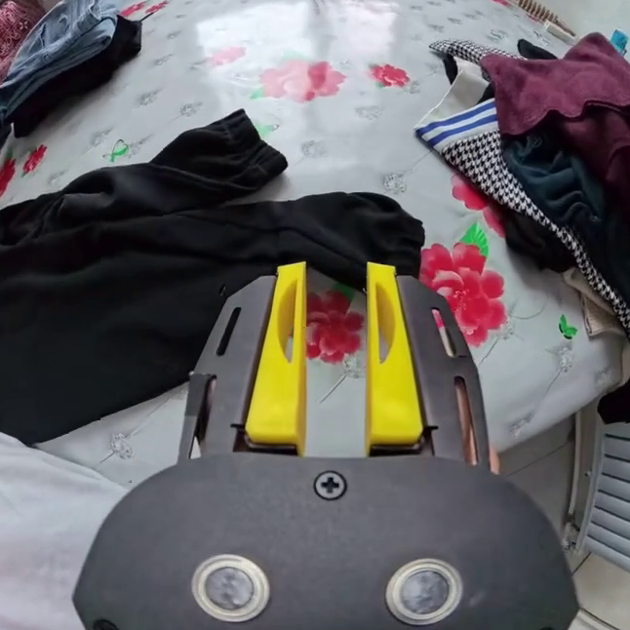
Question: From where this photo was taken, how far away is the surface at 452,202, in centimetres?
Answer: 32.7 centimetres

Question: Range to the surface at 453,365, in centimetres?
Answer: 7.5 centimetres

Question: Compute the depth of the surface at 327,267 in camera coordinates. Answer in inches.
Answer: 11.5 inches

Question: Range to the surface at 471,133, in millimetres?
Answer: 307 millimetres

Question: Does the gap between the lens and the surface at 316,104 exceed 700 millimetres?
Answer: Nope

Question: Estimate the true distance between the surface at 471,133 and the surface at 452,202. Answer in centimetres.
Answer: 12.1 centimetres

